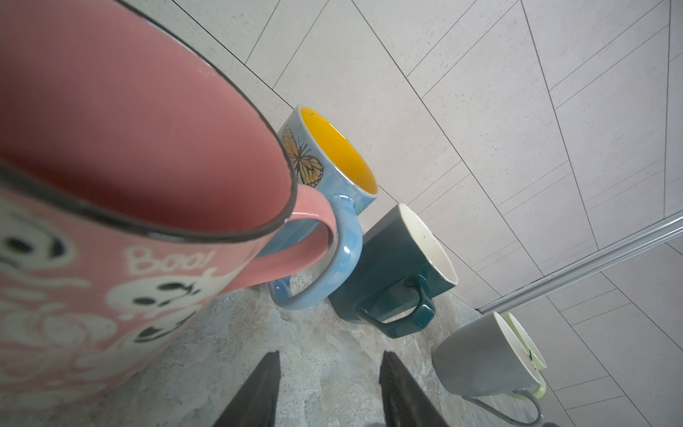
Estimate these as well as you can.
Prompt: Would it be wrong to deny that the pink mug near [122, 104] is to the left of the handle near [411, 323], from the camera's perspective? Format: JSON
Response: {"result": "yes"}

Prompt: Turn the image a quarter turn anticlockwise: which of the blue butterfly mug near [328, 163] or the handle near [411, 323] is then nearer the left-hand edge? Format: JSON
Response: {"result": "the blue butterfly mug"}

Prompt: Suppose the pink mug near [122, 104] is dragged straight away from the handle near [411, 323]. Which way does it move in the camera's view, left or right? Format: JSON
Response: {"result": "left"}

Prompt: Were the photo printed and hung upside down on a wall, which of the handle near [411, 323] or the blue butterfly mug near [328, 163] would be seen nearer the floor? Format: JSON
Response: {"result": "the blue butterfly mug"}

